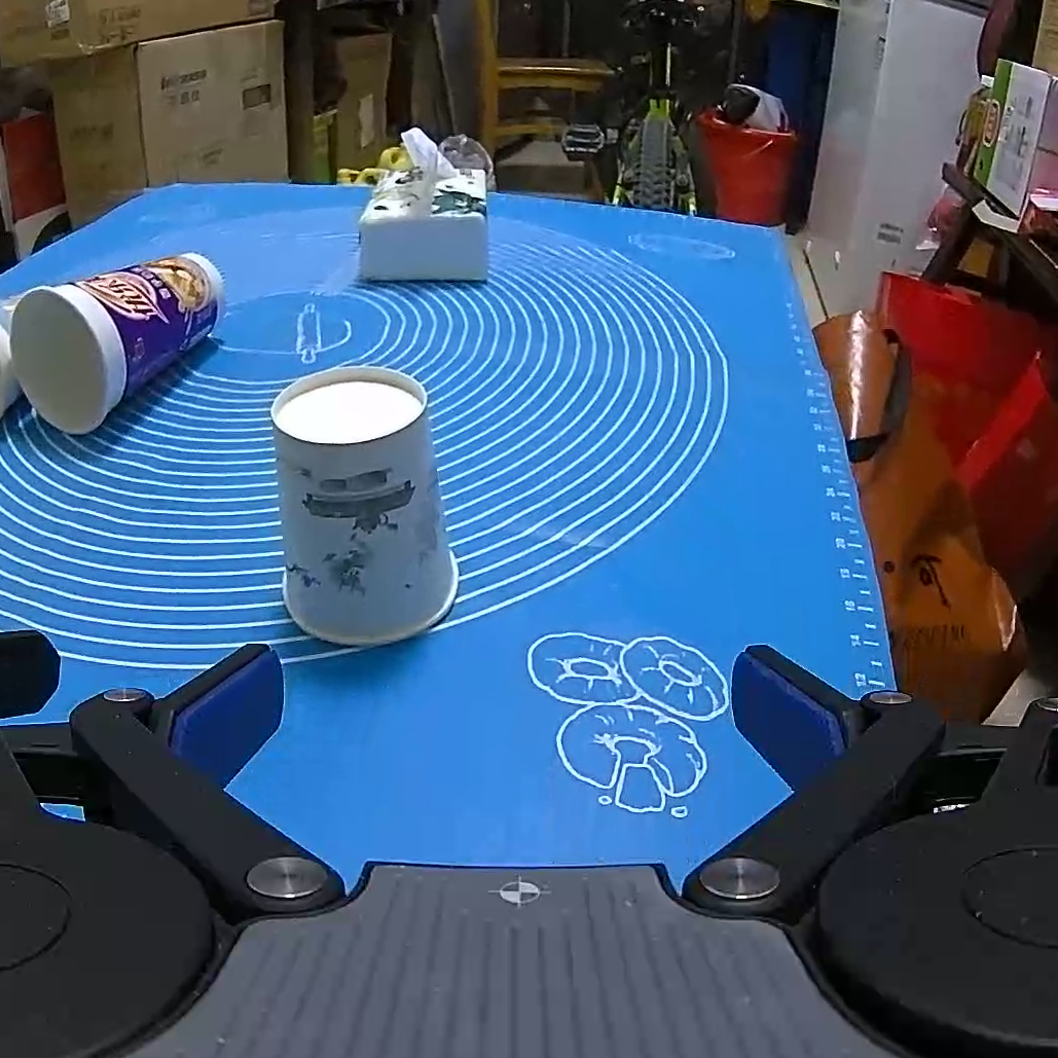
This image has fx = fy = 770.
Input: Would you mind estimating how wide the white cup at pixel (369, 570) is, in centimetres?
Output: 5.3 cm
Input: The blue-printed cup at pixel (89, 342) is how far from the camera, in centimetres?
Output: 33.4 cm
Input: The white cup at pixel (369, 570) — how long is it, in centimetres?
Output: 9.6 cm
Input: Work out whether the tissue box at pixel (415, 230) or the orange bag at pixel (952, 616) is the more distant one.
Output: the orange bag
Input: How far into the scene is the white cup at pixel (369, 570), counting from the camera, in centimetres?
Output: 25.0 cm
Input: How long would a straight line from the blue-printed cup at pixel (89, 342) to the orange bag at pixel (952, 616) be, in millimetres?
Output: 716 mm
